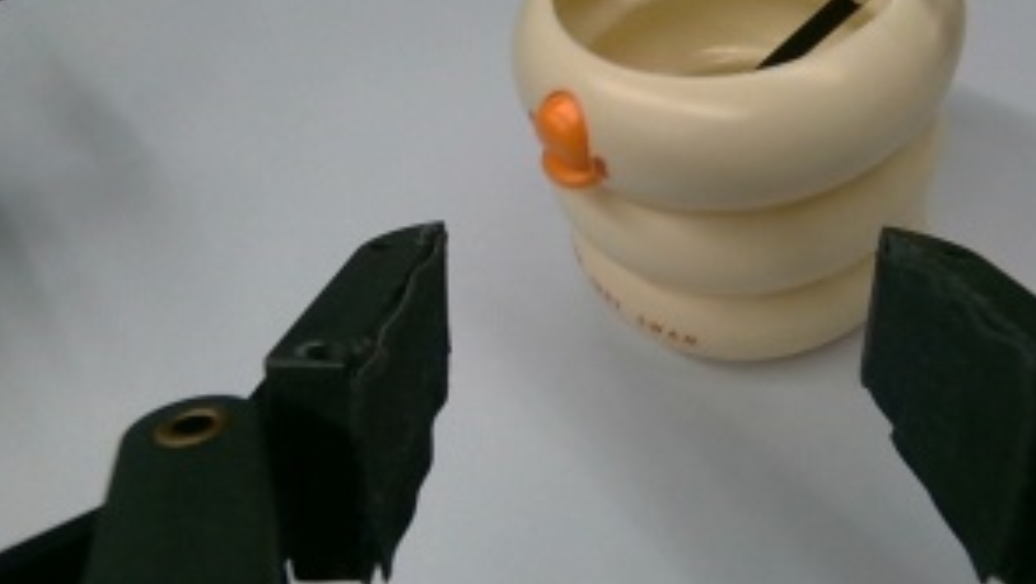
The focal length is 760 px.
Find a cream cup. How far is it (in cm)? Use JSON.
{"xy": [743, 131], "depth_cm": 15.1}
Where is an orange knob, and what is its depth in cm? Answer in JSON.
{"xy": [568, 138], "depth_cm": 16.1}
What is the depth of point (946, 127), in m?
0.256
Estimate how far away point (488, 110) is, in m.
0.308
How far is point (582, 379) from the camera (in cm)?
22.5
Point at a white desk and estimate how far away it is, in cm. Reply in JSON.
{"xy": [194, 99], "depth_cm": 36.2}
